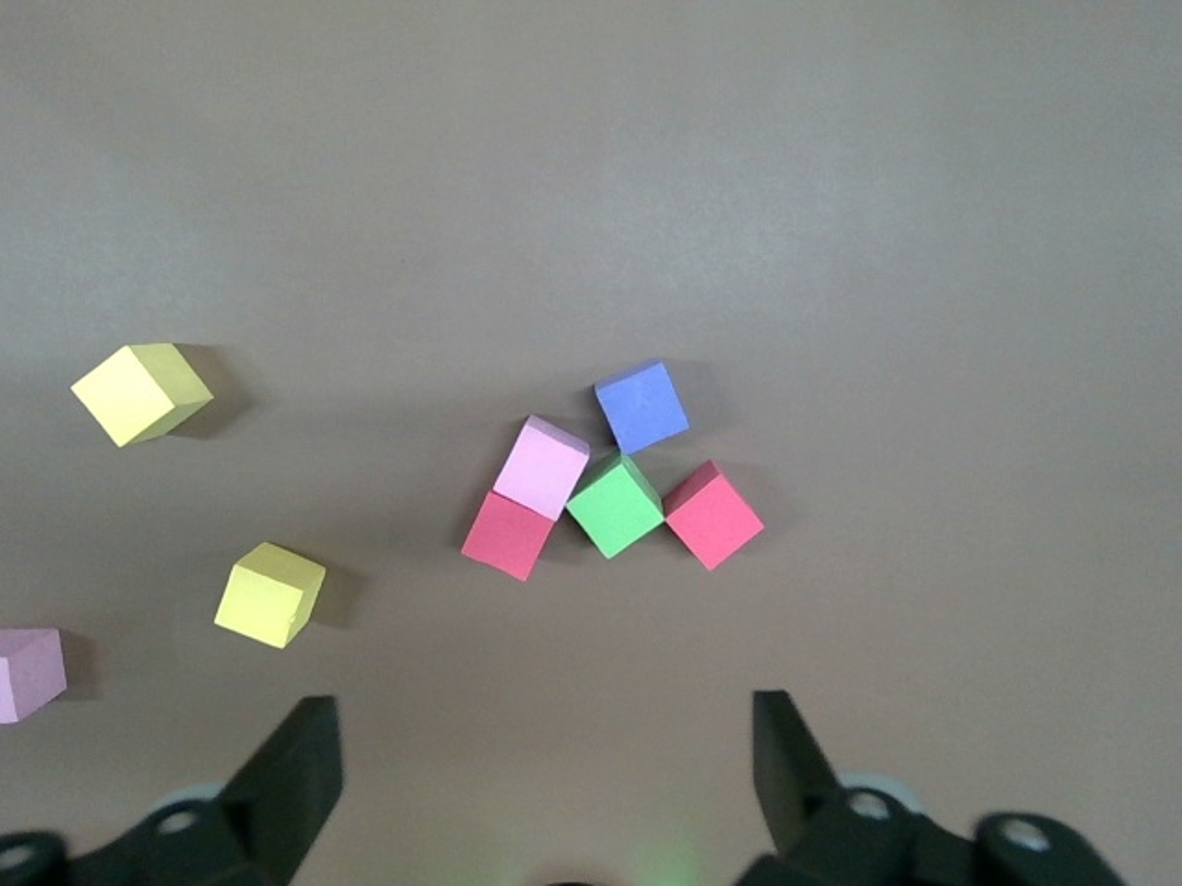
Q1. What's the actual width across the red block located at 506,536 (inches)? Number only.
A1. 2.3

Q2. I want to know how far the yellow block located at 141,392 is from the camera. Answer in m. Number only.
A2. 0.563

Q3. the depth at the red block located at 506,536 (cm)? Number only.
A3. 59.8

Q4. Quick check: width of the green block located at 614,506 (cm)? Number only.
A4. 6.6

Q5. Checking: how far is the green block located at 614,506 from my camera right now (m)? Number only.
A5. 0.589

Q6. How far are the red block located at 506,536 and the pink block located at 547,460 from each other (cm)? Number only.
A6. 7.4

